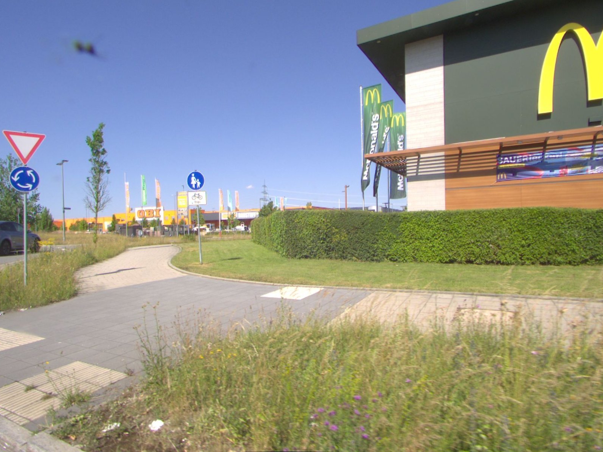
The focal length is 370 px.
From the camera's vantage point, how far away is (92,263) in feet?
42.9

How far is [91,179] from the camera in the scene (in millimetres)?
18832

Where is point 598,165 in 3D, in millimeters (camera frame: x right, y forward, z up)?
(10480, 13624, 2051)

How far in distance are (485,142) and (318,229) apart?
7320 mm

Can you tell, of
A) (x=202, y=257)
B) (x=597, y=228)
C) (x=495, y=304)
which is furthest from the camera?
(x=202, y=257)

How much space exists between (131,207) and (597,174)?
52731 millimetres

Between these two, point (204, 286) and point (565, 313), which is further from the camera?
point (204, 286)

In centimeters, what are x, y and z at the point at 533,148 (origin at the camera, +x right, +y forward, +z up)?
(877, 1452, 284)

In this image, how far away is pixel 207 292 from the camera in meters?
7.67

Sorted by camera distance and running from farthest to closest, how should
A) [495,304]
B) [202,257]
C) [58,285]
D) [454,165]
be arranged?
1. [454,165]
2. [202,257]
3. [58,285]
4. [495,304]

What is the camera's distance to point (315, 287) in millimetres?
7774

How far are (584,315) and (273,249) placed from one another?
1282 cm

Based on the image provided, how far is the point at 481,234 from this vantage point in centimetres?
990

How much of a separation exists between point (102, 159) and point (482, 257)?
58.9ft

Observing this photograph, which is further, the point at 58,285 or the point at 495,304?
the point at 58,285

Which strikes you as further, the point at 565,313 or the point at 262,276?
the point at 262,276

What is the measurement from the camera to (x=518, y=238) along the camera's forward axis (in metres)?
9.52

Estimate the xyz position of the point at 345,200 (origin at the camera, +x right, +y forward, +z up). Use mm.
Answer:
(5129, 43663, 2790)

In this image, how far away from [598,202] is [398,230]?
26.9ft

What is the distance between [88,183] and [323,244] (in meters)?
13.5

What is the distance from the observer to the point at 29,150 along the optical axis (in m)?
8.55

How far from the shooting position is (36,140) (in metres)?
8.63

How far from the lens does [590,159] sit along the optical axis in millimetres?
13770
